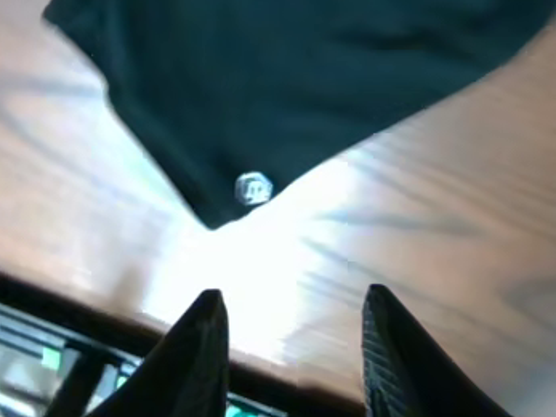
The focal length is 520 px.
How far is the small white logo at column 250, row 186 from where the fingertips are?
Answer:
The distance from the fingertips to the small white logo at column 250, row 186 is 19.6 centimeters.
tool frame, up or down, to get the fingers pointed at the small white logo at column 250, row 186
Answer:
For pointing at the small white logo at column 250, row 186, the required vertical shift in gripper coordinates is down.
